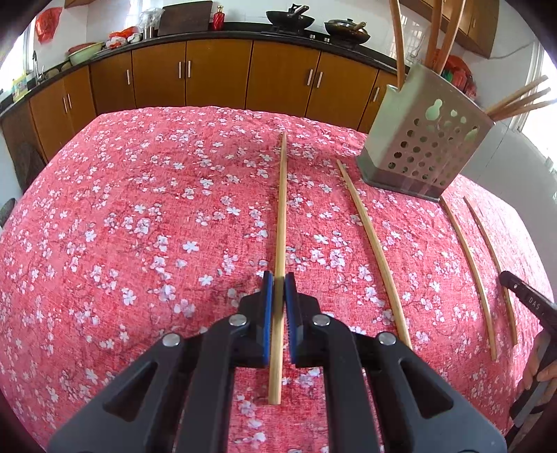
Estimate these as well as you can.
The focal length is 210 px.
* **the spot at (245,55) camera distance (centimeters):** 85.3
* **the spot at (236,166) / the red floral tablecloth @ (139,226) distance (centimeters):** 10.1
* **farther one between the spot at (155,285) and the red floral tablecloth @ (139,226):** red floral tablecloth @ (139,226)
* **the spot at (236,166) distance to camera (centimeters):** 18.9
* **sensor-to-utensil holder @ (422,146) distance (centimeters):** 16.6
